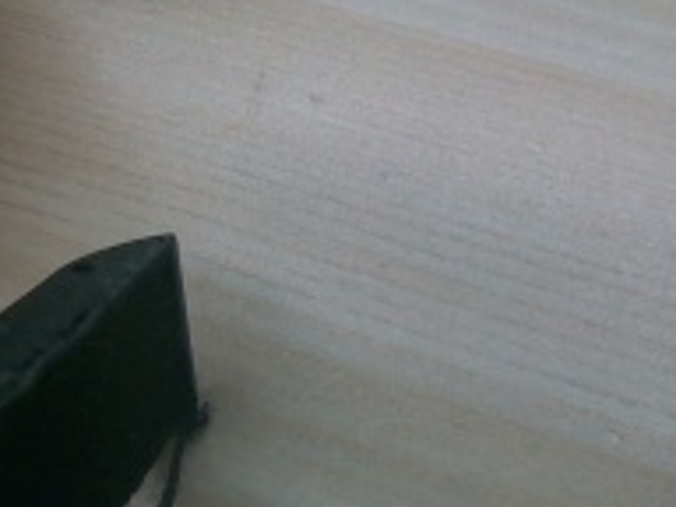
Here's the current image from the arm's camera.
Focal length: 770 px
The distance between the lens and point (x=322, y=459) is 98 mm.
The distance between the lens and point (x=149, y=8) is 135 mm.
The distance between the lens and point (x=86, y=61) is 132 mm.
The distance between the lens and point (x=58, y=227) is 119 mm.
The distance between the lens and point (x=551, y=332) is 99 mm.
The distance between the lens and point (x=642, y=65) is 114 mm.
